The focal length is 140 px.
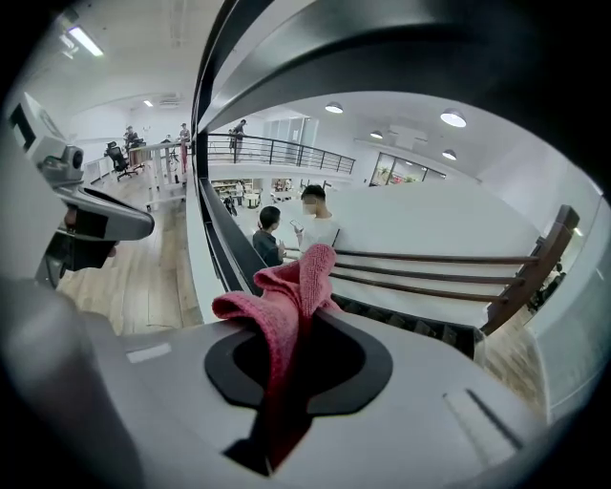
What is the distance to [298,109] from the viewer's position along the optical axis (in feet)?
12.358

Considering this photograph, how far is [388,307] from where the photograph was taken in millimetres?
1322

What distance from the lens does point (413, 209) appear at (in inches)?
40.90

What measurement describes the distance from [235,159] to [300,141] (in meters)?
3.107

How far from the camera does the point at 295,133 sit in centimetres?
542.1

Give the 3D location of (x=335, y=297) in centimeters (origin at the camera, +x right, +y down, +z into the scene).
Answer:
(41.7, 78.5, 181.4)

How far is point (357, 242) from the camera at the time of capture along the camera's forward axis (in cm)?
154.7

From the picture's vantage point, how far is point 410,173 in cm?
505.0

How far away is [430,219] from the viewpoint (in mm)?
945

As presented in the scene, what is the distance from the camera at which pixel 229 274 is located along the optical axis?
318mm

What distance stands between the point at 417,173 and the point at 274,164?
5.781m

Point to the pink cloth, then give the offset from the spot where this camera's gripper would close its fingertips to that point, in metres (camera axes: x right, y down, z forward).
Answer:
(291, 297), offset (-0.002, -0.012, -0.011)

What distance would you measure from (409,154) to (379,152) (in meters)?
1.541

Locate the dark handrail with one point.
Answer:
(401,56)

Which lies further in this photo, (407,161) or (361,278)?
(407,161)

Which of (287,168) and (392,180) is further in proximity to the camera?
(392,180)

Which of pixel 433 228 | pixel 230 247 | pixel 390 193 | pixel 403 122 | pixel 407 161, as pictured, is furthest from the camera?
pixel 407 161

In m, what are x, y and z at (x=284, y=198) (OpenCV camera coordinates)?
(-0.792, -1.661, 5.689)

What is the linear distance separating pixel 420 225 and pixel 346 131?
628.7 cm
